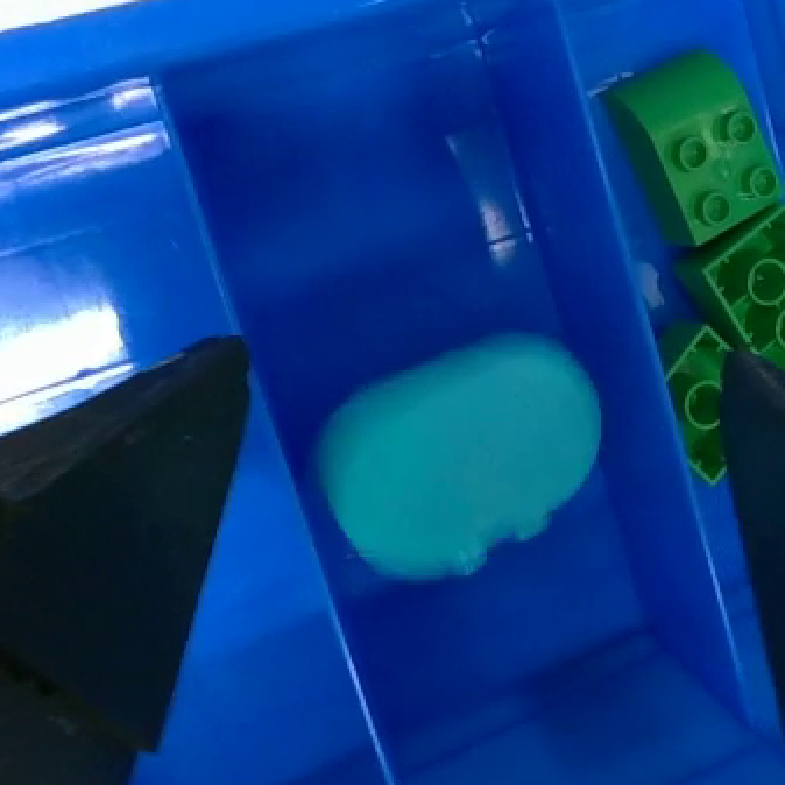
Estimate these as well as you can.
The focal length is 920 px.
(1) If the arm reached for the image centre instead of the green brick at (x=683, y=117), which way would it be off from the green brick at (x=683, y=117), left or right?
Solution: Left.
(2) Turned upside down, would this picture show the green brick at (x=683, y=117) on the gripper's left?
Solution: Yes.
